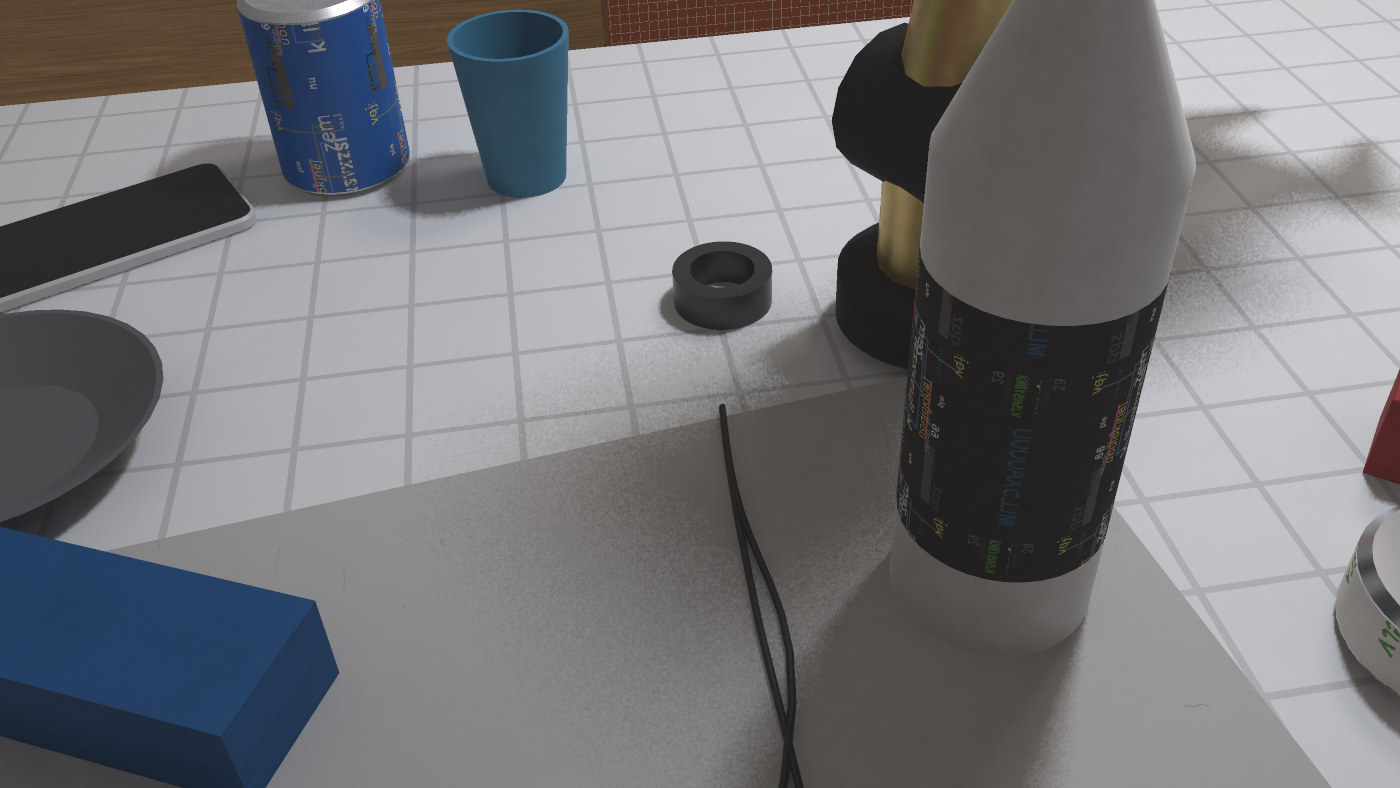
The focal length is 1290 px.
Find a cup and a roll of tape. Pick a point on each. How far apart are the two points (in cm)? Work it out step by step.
Cup: pixel (515, 97), depth ~ 68.1 cm
Roll of tape: pixel (727, 300), depth ~ 61.6 cm
Gap across the image ~ 15.8 cm
Depth gap = 68.1 - 61.6 = 6.5 cm
Distance = sqrt(gap across the image**2 + depth gap**2) = sqrt(15.8**2 + 6.5**2) = 17.1 cm
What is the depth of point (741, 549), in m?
0.51
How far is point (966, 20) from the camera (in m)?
0.51
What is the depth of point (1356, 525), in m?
0.52
